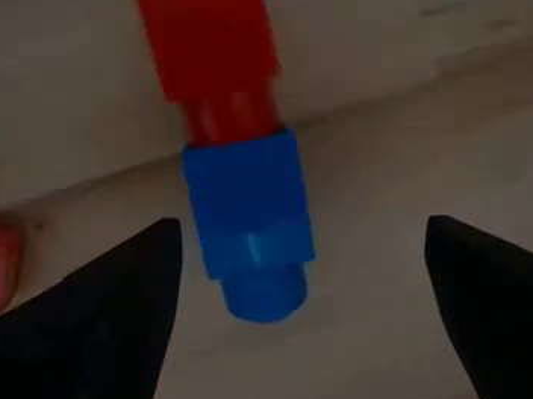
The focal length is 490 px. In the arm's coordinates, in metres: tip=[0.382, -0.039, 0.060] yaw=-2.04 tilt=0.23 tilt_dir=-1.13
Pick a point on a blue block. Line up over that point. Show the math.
Blue block: pixel (246, 177)
Going straight down, the gripper lands at: (286, 203)
Gap right in the image ≈ -0.011 m
Gap up in the image ≈ 0.008 m
Image right, in the arm's axes = (cos(yaw), sin(yaw)) = (cos(-2.04), sin(-2.04)) = (-0.452, -0.892)
Image up, in the arm's axes = (-sin(yaw), cos(yaw)) = (0.892, -0.452)
Move = gap right × image right + gap up × image up = -0.011 × (-0.452, -0.892) + 0.008 × (0.892, -0.452) = (0.012, 0.006) m
Target = tip + move = (0.382, -0.039) + (0.012, 0.006) = (0.394, -0.033) m
Distance to move = √(0.012² + 0.006²) = 0.013 m
Already lined up (within 0.02 m)? 0.013 < 0.02, so yes
